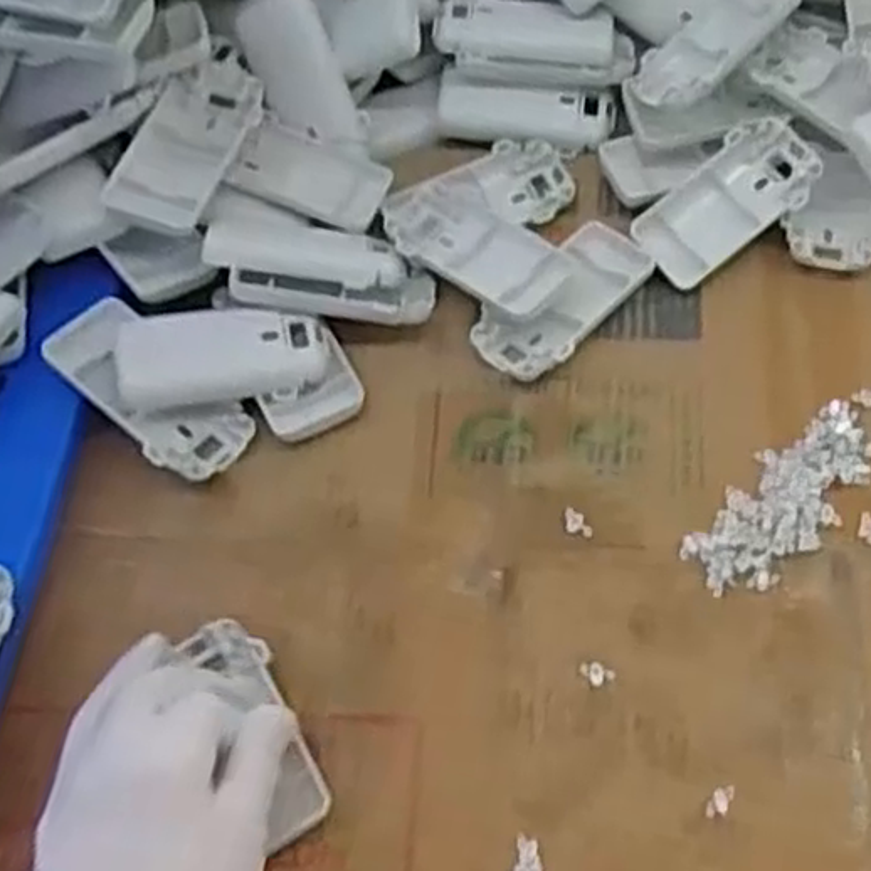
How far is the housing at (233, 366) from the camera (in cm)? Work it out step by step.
Endpoints: (115, 373), (329, 345)
True span ≈ 10.1 cm
Apparent span = √((329 − 115)² + (373 − 345)²) = 216 px
Focal length ≈ 1160 px
Distance from the camera = focal length × true span ÷ apparent span = 1160 × 10.1 ÷ 216 = 54.2 cm
